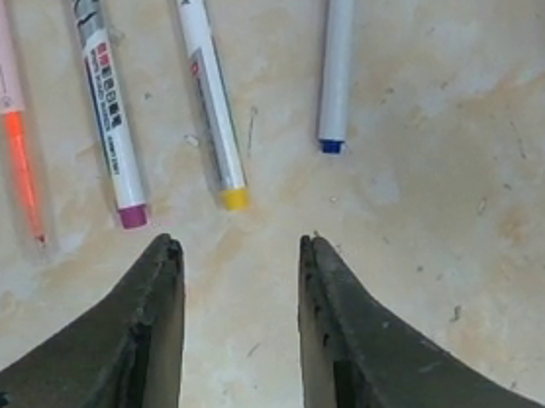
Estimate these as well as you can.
How much farther off is the surface at (222, 201) than the surface at (324, 352)? -> 7.1 inches
What's the spatial distance between the surface at (48, 44) and the surface at (87, 44)? -> 0.7 inches
Depth to the surface at (398, 138), please. -> 11.6 inches
Looking at this photo, what's the depth of the surface at (48, 44)? -> 10.5 inches
is the surface at (32, 403) behind the surface at (322, 118) depth-wise
Write 1 for yes and 0 for no. -> 0
